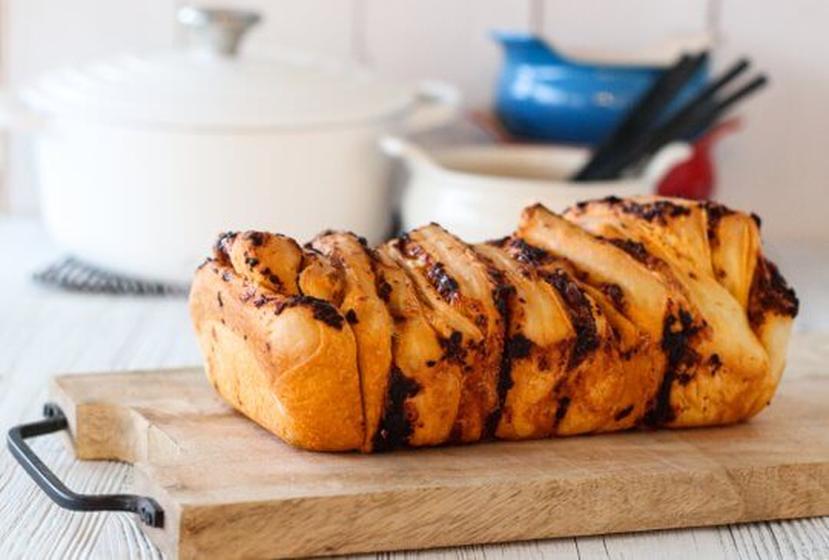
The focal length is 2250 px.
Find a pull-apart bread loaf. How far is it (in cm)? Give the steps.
Position in the image: (499, 327)
Endpoints: (200, 341), (794, 313)
Span in the image = sqrt((794 - 200)^2 + (341 - 313)^2) = 595 px
Physical span ≈ 26.8 cm
Depth = focal length * physical span / span in the image = 2250 * 26.8 / 595 = 101.3 cm
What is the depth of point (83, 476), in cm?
104.9
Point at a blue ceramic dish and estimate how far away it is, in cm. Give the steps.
Position in the image: (567, 92)
Endpoints: (498, 88), (700, 88)
Span in the image = 700 - 498 = 202 px
Physical span ≈ 13.7 cm
Depth = focal length * physical span / span in the image = 2250 * 13.7 / 202 = 152.6 cm
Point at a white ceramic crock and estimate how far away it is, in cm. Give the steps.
Position in the image: (505, 184)
Endpoints: (404, 191), (690, 154)
Span in the image = sqrt((690 - 404)^2 + (191 - 154)^2) = 288 px
Physical span ≈ 17.5 cm
Depth = focal length * physical span / span in the image = 2250 * 17.5 / 288 = 136.7 cm
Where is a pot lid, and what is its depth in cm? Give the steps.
Position in the image: (218, 83)
Endpoints: (25, 89), (412, 89)
Span in the image = 412 - 25 = 387 px
Physical span ≈ 23.7 cm
Depth = focal length * physical span / span in the image = 2250 * 23.7 / 387 = 137.8 cm
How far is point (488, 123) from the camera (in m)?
1.589
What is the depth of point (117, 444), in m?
1.061
